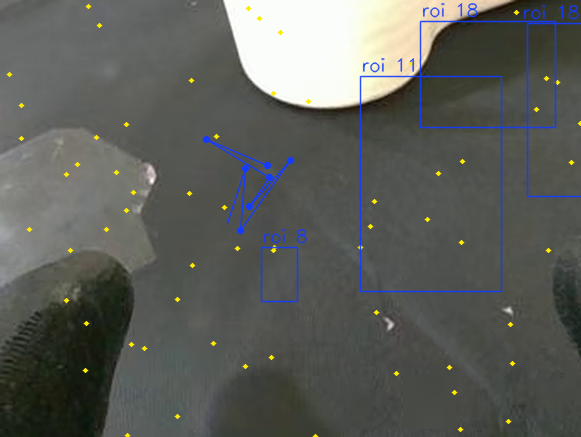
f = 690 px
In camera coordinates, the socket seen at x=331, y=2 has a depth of 15.1 cm.
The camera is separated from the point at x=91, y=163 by 18.7 cm.
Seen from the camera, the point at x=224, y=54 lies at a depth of 20.5 cm.
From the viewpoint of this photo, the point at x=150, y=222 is 17.2 cm away.
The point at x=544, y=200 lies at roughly 15.9 cm from the camera.
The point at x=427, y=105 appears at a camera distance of 18.1 cm.
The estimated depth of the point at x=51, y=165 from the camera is 18.8 cm.
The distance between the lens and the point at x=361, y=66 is 16.7 cm.
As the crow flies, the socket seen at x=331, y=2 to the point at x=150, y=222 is 6.9 cm.
